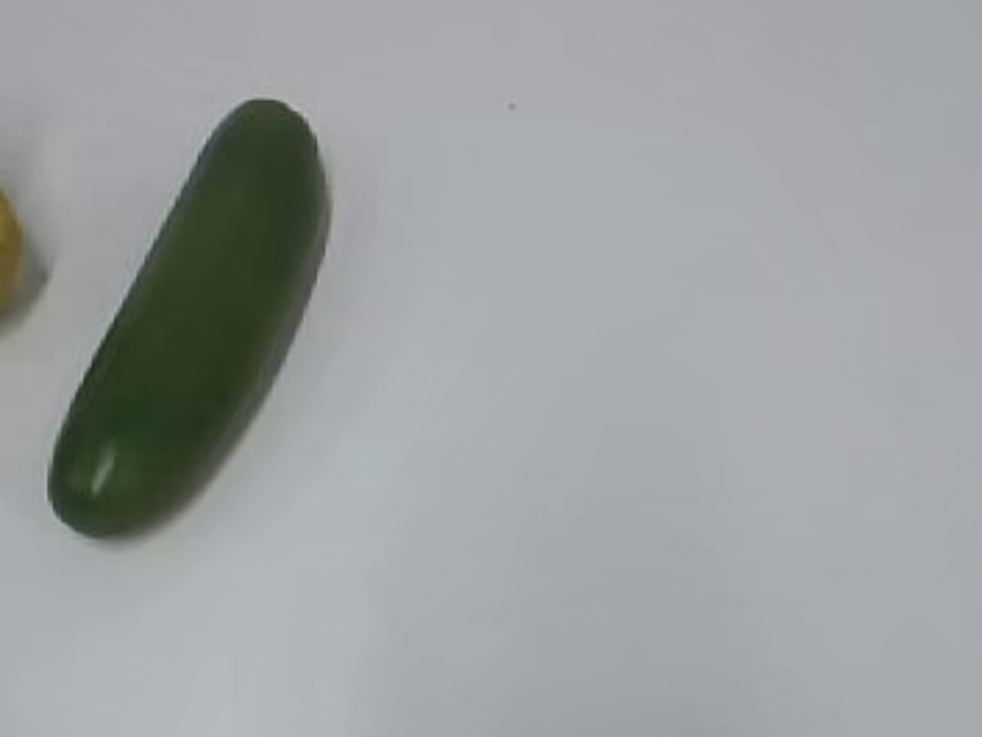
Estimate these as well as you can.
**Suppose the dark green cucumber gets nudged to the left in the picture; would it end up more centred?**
no

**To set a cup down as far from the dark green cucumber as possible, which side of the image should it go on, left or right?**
right

